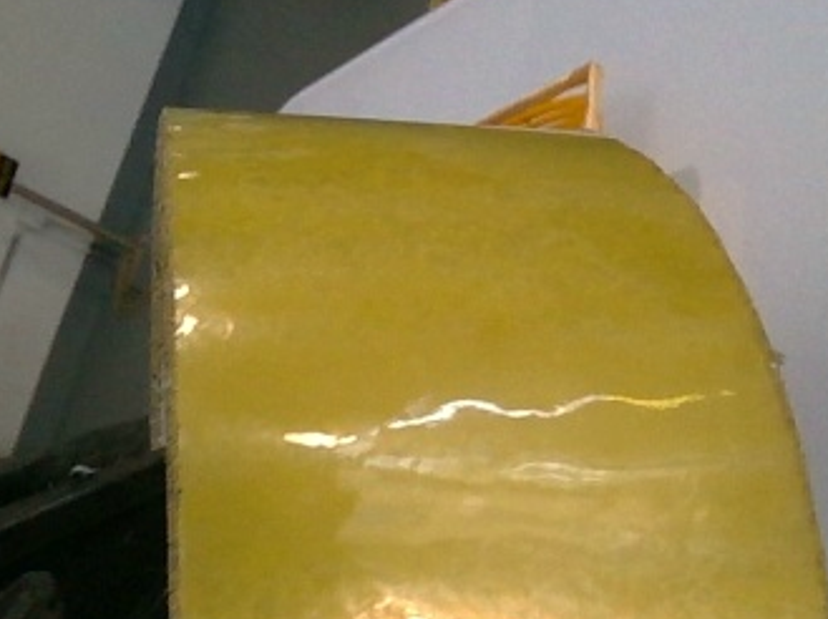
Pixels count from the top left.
Operator: Work out how far the gripper fingertips are from the tape at (459,547). Use cm.
Robot: It measures 2.1 cm.
